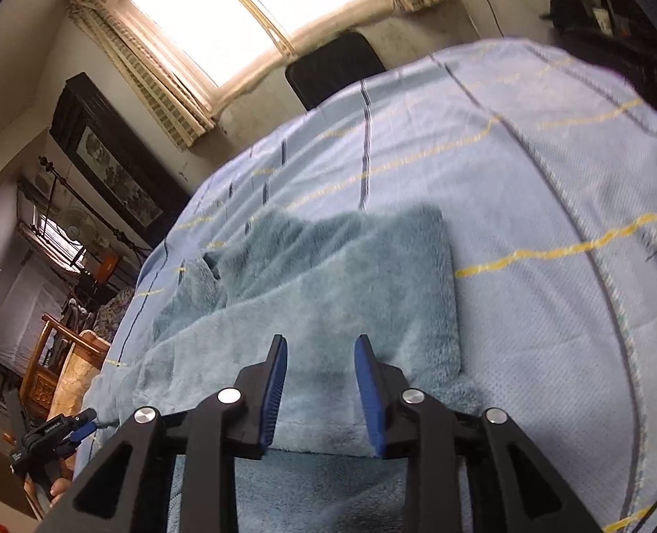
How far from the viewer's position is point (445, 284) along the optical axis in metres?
0.146

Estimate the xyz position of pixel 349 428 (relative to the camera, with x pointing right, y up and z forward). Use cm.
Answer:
(1.1, -8.0, 12.2)

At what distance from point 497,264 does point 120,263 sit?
9.896ft

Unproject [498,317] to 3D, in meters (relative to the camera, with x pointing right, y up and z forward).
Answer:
(0.092, -0.027, 0.130)

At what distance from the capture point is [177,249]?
1.680 feet

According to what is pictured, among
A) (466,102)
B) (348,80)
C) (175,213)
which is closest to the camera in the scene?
(466,102)

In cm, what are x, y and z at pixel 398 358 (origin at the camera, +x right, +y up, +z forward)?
(3.6, -4.6, 13.4)

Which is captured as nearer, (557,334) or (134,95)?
(557,334)

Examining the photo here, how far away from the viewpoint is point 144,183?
144.2 cm

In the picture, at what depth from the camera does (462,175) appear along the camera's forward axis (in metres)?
0.210

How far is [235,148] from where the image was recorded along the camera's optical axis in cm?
143.4

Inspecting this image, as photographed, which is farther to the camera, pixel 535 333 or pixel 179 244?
pixel 179 244

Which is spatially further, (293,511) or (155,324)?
(155,324)

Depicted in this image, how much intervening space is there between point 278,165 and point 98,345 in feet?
2.796

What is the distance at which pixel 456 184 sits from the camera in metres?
0.208

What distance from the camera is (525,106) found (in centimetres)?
21.5

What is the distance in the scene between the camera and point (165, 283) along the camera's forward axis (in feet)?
1.495

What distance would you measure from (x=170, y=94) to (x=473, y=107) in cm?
138.4

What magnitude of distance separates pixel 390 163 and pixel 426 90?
0.689ft

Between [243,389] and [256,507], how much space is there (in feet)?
0.356

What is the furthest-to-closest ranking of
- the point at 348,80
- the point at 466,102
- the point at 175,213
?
the point at 175,213
the point at 348,80
the point at 466,102

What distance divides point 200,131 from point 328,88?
0.659 metres

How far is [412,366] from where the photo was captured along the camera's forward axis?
0.127 meters
